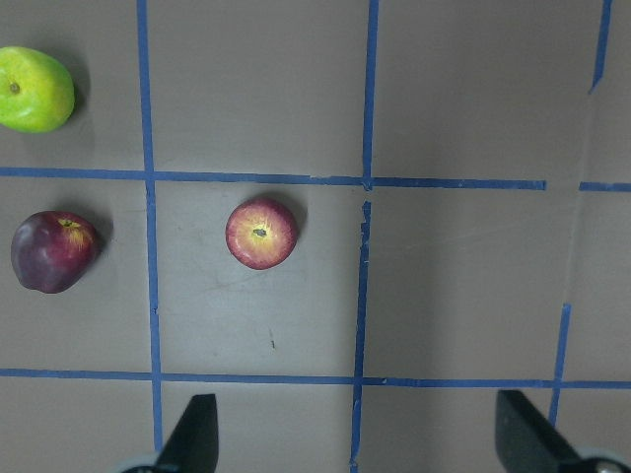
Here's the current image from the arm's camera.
### Can you see whether pixel [9, 323] or pixel [47, 250] is farther from the camera?
pixel [9, 323]

### distance from camera to pixel [266, 112]? [inches]
19.3

### Range to pixel [532, 249]? [inches]
20.4

### Please identify which of pixel [123, 440] and pixel [9, 38] is nearest the camera.
pixel [9, 38]

### How far from the camera would you say pixel [403, 296] is? [inches]
20.8

